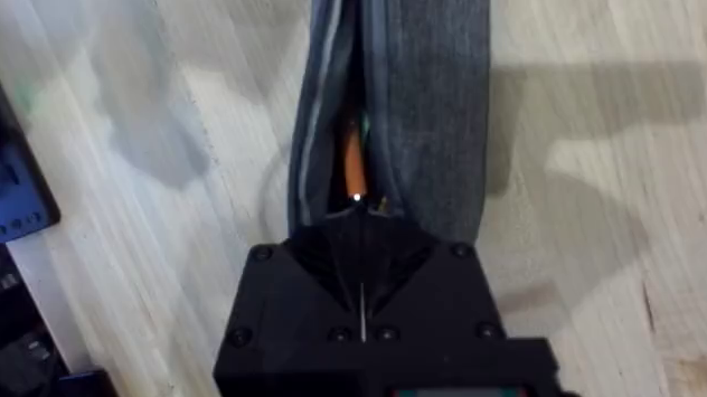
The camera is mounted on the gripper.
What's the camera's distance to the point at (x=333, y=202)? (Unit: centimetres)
Approx. 19.7 cm
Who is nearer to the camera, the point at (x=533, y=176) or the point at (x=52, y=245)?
The point at (x=533, y=176)
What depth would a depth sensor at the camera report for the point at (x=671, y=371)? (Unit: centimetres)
Approx. 23.8 cm
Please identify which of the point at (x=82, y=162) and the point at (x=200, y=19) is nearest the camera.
The point at (x=200, y=19)
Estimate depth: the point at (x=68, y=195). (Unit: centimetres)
Approx. 31.7 cm
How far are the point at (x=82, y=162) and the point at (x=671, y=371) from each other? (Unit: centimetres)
Approx. 41.4 cm
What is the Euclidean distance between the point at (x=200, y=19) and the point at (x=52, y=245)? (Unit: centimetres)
Approx. 22.5 cm
